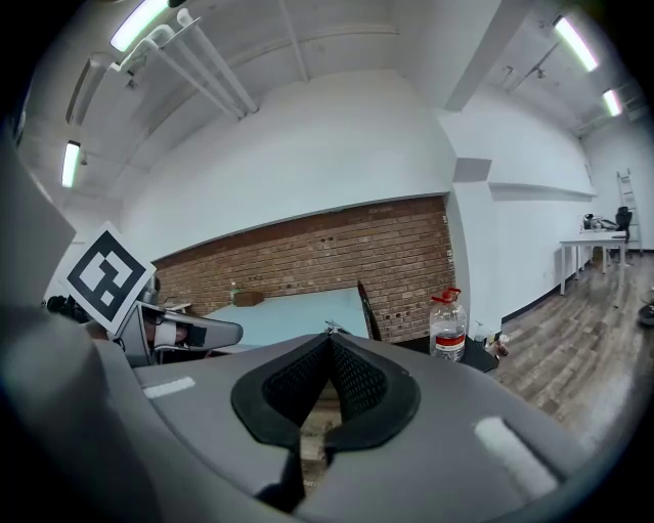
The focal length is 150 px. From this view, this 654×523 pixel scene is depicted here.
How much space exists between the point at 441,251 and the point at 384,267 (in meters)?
0.544

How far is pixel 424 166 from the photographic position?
1013 millimetres

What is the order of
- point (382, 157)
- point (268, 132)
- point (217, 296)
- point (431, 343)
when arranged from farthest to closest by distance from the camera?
point (217, 296) → point (268, 132) → point (382, 157) → point (431, 343)

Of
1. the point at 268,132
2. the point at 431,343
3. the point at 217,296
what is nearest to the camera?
the point at 431,343

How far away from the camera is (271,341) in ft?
1.924

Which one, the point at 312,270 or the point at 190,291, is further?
the point at 190,291

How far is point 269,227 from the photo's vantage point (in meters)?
1.381

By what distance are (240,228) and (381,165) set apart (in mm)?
1323

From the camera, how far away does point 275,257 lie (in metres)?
1.386

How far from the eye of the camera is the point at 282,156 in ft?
3.889

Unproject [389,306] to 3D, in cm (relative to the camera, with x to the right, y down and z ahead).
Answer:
(54.0, 39.2, 125.7)

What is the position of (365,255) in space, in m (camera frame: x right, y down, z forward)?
(0.325, -0.051, 1.266)

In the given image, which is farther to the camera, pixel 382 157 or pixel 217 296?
pixel 217 296

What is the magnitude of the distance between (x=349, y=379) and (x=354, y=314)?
68.6cm

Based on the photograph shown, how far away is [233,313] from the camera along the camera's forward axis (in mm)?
1029

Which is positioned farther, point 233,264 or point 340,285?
point 233,264

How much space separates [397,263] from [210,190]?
77.93 inches

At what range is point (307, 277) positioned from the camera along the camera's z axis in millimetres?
1350

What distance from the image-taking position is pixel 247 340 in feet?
1.999

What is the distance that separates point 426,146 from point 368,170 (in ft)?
1.902

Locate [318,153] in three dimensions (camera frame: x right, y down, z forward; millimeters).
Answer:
(-71, -910, 1138)

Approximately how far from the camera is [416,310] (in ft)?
4.017

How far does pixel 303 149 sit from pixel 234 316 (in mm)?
1434
